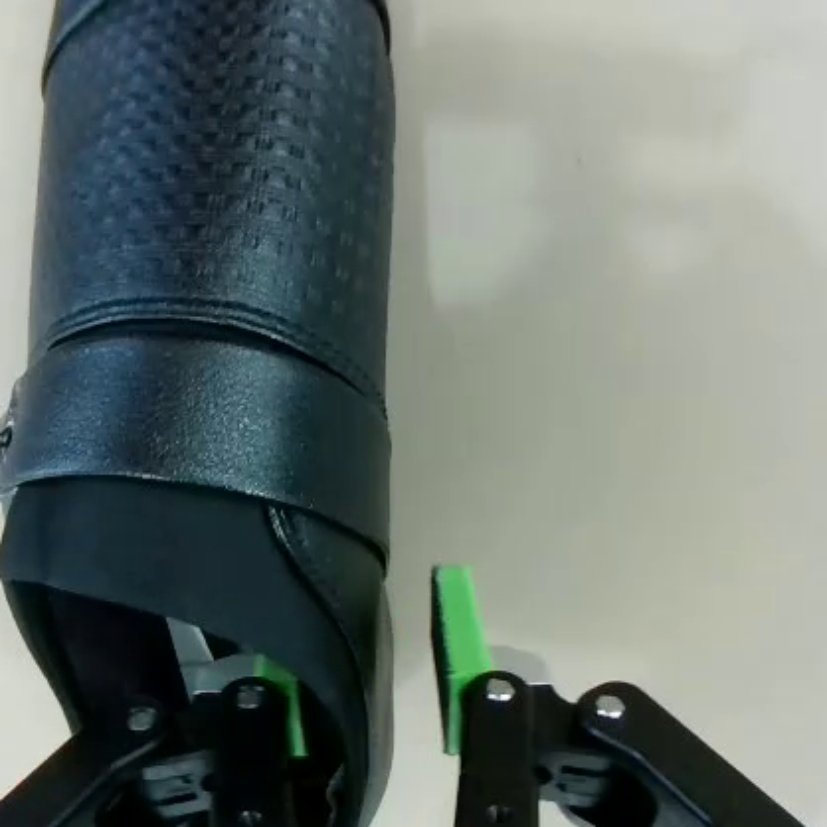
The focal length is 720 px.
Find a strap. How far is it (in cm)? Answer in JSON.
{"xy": [208, 414], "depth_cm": 9.5}
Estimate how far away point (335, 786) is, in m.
0.114
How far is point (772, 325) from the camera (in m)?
0.165
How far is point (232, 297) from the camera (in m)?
0.103
